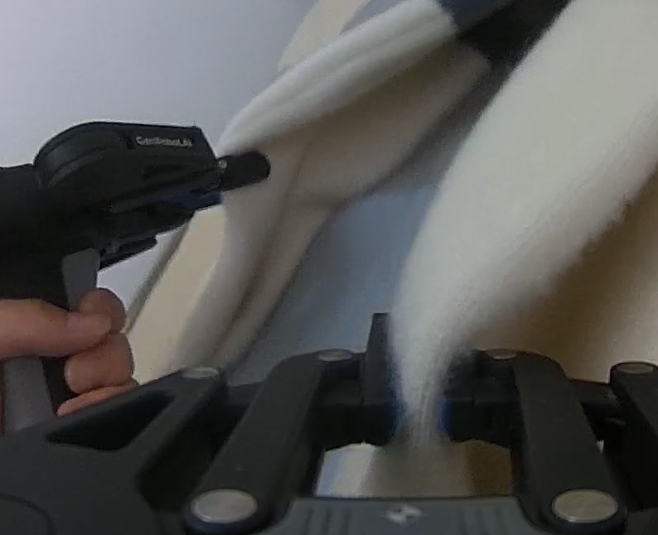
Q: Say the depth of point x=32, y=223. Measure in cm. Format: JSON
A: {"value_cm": 23.3}
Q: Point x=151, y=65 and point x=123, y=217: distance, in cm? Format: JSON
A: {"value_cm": 106.3}
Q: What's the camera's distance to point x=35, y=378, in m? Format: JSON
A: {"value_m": 0.238}
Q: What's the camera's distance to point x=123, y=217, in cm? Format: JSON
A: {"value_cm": 26.9}
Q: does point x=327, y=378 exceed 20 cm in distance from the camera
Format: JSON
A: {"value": false}
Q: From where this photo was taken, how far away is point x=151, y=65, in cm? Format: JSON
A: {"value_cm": 121.4}
